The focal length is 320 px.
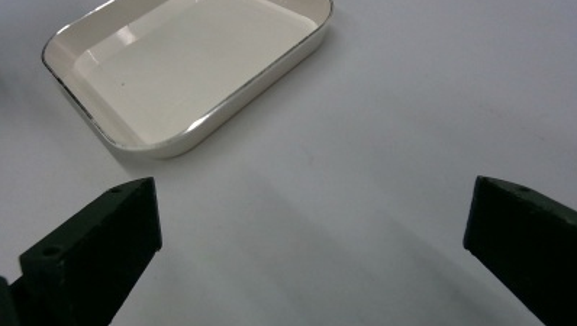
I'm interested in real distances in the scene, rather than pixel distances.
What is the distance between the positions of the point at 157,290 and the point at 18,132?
0.481ft

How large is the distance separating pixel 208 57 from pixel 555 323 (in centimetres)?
19.7

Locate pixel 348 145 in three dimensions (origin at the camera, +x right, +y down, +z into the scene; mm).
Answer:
(29, -8, 151)

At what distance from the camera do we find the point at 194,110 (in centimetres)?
17.3

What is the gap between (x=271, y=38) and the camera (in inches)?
7.85

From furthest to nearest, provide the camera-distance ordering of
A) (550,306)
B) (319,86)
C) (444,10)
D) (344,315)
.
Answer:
(444,10) → (319,86) → (344,315) → (550,306)

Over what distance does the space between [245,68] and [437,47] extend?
11.0 cm

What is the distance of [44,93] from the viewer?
205 mm

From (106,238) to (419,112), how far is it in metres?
0.143

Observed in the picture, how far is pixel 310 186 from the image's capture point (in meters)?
0.141

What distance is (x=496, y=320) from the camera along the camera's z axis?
0.342ft

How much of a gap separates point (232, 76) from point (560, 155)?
0.535 ft

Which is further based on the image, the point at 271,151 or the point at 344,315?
the point at 271,151

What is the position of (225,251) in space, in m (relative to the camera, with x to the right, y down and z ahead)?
(-0.026, 0.036, 0.129)

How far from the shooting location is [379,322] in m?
0.108

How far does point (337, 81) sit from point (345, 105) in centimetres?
1.8

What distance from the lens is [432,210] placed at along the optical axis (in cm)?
12.8

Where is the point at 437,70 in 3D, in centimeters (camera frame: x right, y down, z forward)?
(8.0, -5.0, 17.1)

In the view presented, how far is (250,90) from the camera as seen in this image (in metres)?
0.160

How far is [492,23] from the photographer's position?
18.5cm

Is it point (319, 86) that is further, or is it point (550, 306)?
point (319, 86)

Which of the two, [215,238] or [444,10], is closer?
[215,238]

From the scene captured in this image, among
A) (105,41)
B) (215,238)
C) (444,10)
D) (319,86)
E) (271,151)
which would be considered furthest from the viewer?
(105,41)
